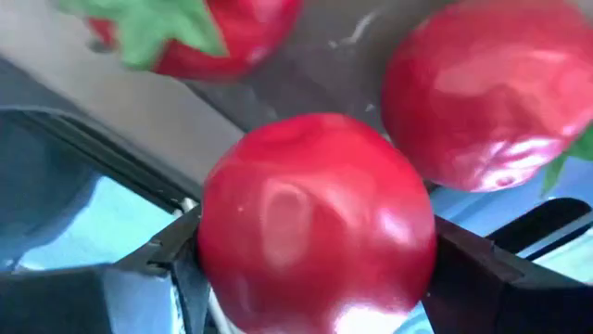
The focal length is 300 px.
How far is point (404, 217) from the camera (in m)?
0.070
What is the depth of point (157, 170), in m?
0.181
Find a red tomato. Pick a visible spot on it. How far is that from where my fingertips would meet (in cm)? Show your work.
Where the fingertips would meet: pixel (325, 218), depth: about 10.9 cm
Red tomato: pixel (315, 227), depth: about 6.5 cm
Ahead = object depth - fingertip depth = 6.5 - 10.9 = -4.4 cm
Right of the fingertips: about -0.6 cm
Down from the fingertips: about -0.6 cm
Total distance = sqrt(ahead^2 + right^2 + down^2) = sqrt((-4.4)^2 + (-0.6)^2 + (-0.6)^2) = 4.5 cm
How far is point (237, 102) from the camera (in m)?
0.155
